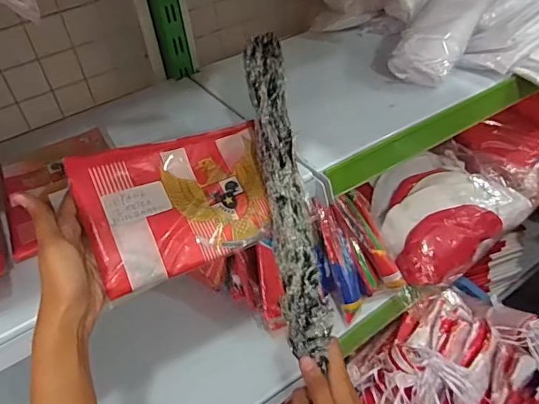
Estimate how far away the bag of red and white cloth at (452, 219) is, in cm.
82.4
